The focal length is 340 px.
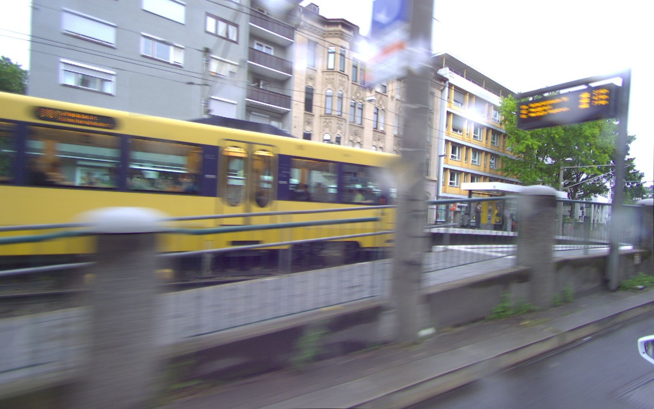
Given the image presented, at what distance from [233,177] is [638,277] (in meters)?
8.84

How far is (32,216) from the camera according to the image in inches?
257

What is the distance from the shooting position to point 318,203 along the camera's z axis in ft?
31.9

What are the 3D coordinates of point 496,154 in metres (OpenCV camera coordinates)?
(25.28, -7.56, 50.74)

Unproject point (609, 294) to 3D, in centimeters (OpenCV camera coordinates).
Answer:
(464, 139, 557)

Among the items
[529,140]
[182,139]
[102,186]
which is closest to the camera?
[102,186]

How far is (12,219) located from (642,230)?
496 inches

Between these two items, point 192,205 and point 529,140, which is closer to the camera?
point 192,205

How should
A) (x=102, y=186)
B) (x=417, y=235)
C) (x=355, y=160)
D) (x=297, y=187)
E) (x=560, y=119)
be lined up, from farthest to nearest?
(x=355, y=160) > (x=297, y=187) > (x=102, y=186) > (x=560, y=119) > (x=417, y=235)

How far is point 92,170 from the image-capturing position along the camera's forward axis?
7.01 meters

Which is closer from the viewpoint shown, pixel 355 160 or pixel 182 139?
pixel 182 139

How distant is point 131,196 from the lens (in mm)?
7365

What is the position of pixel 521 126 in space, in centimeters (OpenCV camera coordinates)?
(415, -167, 723)

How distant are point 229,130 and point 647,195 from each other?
9.51 m

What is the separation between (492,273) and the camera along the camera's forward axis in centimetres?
433

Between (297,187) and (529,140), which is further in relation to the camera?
(529,140)

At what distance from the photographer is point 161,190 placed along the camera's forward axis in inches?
301

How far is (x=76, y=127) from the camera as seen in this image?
6.89m

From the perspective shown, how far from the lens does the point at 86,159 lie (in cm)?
698

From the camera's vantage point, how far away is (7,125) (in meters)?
6.29

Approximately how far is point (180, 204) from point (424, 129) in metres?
6.41

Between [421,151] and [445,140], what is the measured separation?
136ft

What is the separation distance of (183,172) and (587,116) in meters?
8.47
